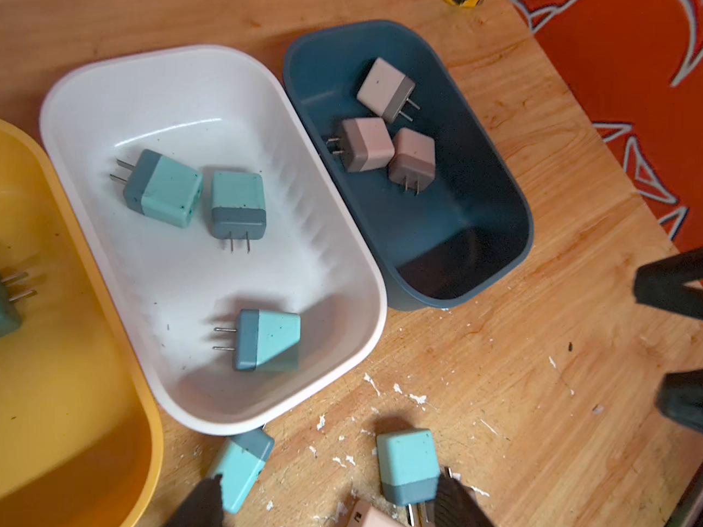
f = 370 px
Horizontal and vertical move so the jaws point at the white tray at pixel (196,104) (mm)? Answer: Left by 106 mm / up by 78 mm
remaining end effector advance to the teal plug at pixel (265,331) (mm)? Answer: Around 160 mm
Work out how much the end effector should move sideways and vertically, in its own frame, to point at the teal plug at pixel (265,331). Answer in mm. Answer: Left by 42 mm / down by 57 mm
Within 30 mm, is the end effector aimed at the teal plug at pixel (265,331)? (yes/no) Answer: No
